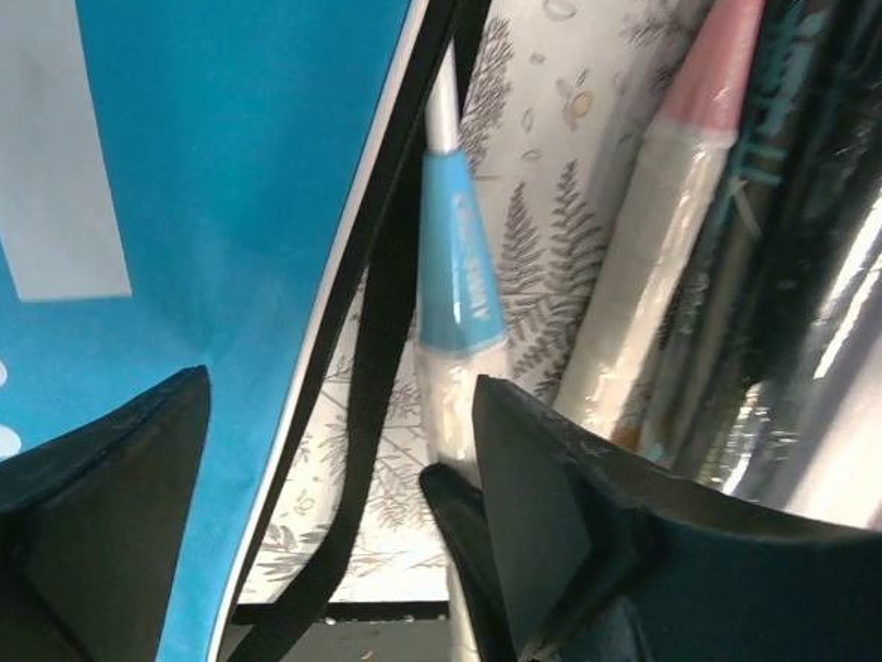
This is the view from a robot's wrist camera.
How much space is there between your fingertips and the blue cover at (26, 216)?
About 79 mm.
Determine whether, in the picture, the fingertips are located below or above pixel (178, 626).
Above.
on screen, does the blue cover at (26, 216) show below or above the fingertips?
Above.
